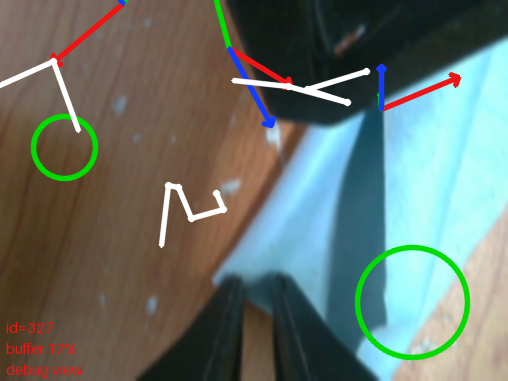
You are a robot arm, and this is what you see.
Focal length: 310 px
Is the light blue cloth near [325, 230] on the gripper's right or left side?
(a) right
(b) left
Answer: (a) right
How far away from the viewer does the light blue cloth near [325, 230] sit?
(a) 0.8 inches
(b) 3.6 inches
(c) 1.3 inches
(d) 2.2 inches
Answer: (b) 3.6 inches
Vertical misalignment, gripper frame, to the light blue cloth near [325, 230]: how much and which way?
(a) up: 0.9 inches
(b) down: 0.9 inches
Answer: (a) up: 0.9 inches
